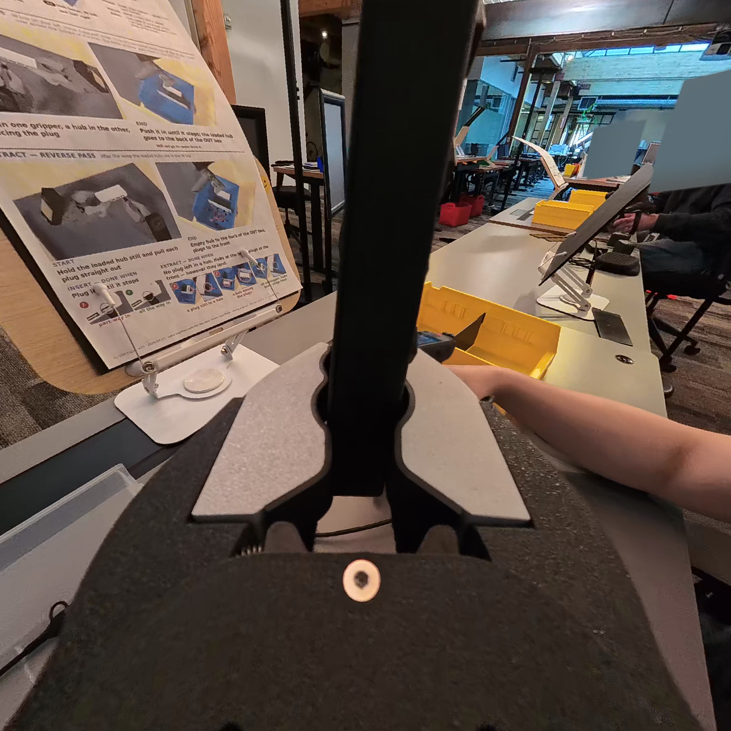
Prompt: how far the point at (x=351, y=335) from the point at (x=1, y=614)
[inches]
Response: 17.1 inches

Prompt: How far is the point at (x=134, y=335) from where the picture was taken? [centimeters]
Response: 33.7 centimeters

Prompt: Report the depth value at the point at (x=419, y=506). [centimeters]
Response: 6.9 centimeters

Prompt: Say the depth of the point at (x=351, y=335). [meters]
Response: 0.082 meters

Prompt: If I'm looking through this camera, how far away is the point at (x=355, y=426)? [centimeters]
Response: 9.3 centimeters

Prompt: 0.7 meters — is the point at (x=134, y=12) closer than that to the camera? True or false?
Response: True

